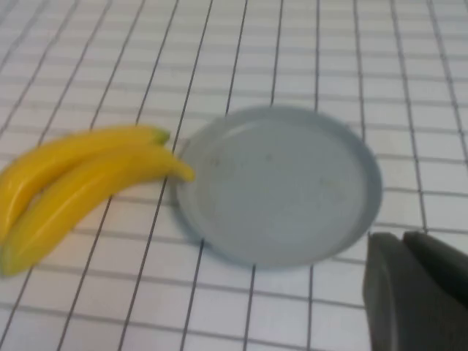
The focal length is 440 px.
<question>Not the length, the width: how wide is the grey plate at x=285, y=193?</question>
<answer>Looks like 187 millimeters.</answer>
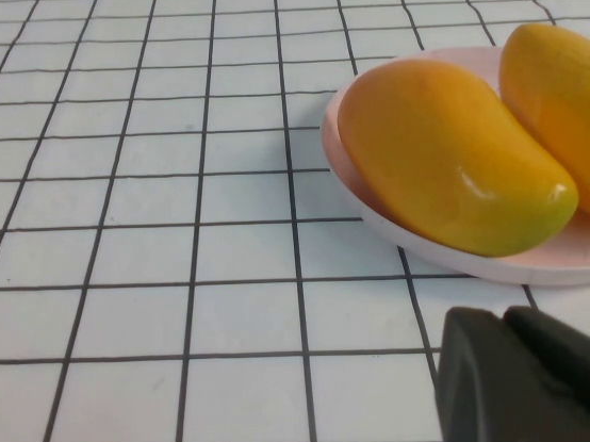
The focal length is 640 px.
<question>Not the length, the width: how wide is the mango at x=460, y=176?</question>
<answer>Looks like 66 millimeters.</answer>
